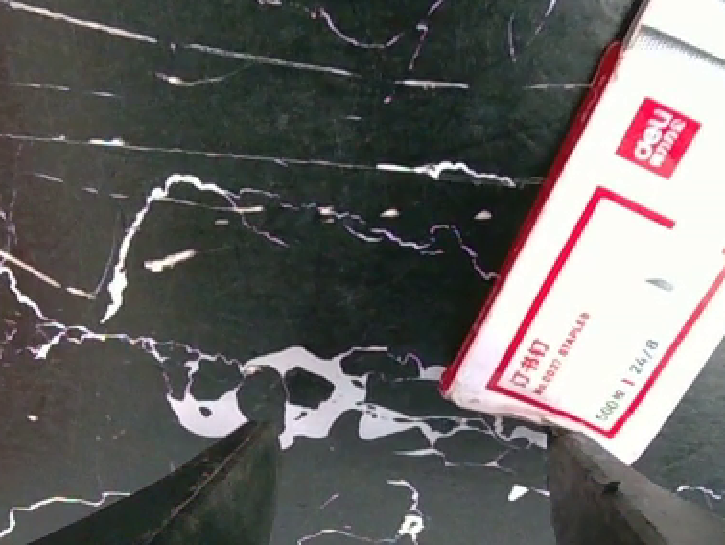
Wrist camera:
[request] Under 8 centimeters from the camera, point 651,77? Return a boolean.
[reply] False
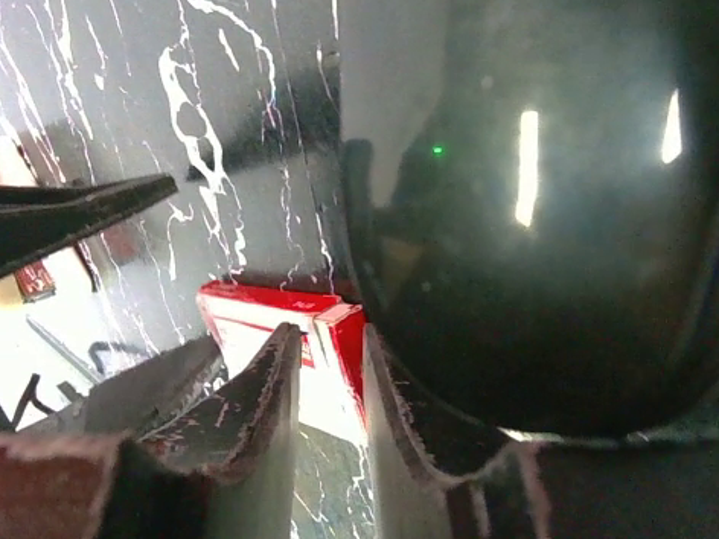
[request] Under 9 centimeters from the camera, point 78,232? Return a boolean.
[reply] False
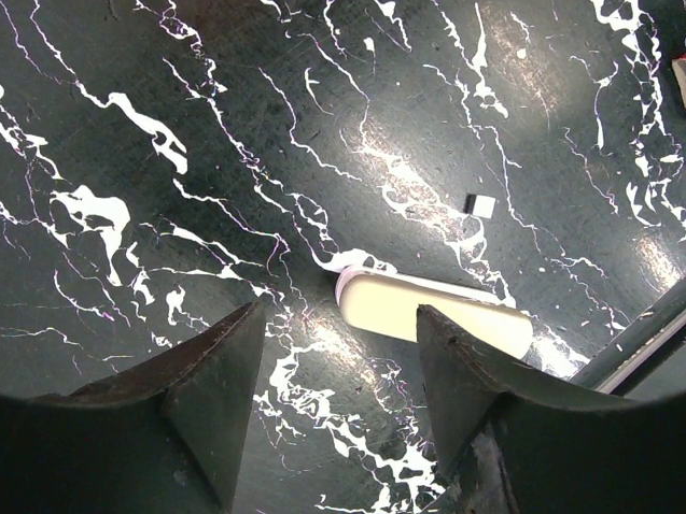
[request] Under 50 centimeters from the camera, point 544,275? Return a boolean.
[reply] True
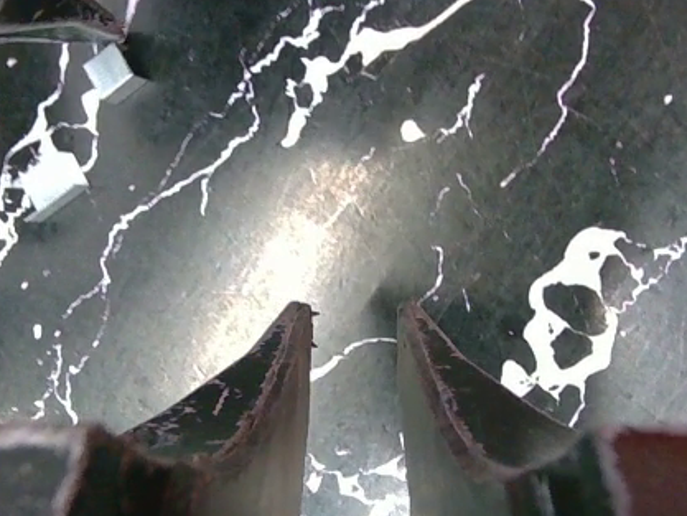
[request] Under 7.6 centimeters from the camera, point 363,300? Return a boolean.
[reply] False
